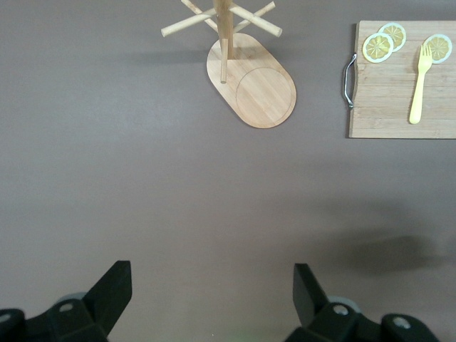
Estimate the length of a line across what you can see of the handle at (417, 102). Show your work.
Real size ≈ 10.2 cm
Endpoints: (414, 123), (422, 73)
Size in pixels = √((422 - 414)² + (123 - 73)²) = 51 px
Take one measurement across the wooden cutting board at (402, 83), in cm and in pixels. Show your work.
Real size ≈ 23.7 cm
Endpoints: (402, 137), (403, 21)
Size in pixels = √((403 - 402)² + (137 - 21)²) = 116 px
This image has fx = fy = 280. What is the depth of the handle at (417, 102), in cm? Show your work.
Depth = focal length · real size / size in pixels = 280 · 10.2 / 51 = 56.0 cm
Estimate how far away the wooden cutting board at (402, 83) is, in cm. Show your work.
Depth = focal length · real size / size in pixels = 280 · 23.7 / 116 = 57.2 cm
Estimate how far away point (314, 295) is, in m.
0.12
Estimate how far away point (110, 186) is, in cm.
63.4
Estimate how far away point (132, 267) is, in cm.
66.4
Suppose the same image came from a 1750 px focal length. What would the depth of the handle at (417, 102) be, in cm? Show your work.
Depth = focal length · real size / size in pixels = 1750 · 10.2 / 51 = 350.0 cm
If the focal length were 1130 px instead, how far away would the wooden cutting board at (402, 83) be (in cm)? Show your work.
Depth = focal length · real size / size in pixels = 1130 · 23.7 / 116 = 230.9 cm
